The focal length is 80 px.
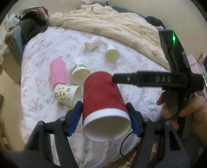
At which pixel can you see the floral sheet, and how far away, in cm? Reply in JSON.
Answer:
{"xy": [129, 67], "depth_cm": 37.7}

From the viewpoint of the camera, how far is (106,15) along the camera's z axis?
0.697m

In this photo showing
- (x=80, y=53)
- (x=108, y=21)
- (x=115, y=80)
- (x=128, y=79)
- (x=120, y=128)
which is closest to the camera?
(x=120, y=128)

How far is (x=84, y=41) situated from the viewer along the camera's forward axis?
44.5 cm

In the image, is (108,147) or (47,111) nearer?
(108,147)

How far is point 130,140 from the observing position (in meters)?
0.198

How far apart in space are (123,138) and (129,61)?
14.00 inches

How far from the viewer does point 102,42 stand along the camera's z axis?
447 millimetres

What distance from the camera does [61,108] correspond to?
220 millimetres

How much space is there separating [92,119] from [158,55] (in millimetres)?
542

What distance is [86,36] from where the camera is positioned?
0.477 metres

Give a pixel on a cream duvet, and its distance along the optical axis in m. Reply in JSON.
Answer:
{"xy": [110, 22], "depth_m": 0.545}

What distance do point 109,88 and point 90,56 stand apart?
30.8 centimetres

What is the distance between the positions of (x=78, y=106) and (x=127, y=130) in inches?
2.82

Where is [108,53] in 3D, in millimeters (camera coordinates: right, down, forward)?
(20, -135, 346)

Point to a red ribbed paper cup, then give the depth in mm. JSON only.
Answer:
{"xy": [103, 98], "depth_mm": 100}

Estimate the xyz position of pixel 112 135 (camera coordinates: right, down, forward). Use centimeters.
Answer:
(1.2, 7.5, 9.5)

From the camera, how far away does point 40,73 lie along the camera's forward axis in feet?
0.850

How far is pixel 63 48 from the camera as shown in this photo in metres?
0.380

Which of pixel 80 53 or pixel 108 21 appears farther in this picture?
pixel 108 21
